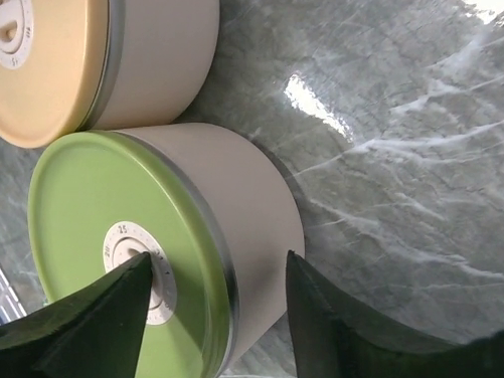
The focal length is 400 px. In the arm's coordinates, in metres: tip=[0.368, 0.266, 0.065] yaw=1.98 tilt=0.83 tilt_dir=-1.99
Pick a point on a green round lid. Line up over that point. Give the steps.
Green round lid: pixel (97, 180)
Spot straight below the gripper: (216, 261)
Gap right in the image ≈ -0.042 m
Gap up in the image ≈ 0.029 m
Image right, in the arm's axes = (cos(yaw), sin(yaw)) = (cos(1.98), sin(1.98)) = (-0.398, 0.917)
Image up, in the arm's axes = (-sin(yaw), cos(yaw)) = (-0.917, -0.398)
Move = gap right · image right + gap up · image up = -0.042 · (-0.398, 0.917) + 0.029 · (-0.917, -0.398) = (-0.010, -0.050) m
New position = tip + move = (0.368, 0.266) + (-0.010, -0.050) = (0.358, 0.216) m
Length of the move = √((-0.010)² + (-0.050)²) = 0.051 m
Already lined up (within 0.02 m)? 0.051 ≥ 0.02, so no
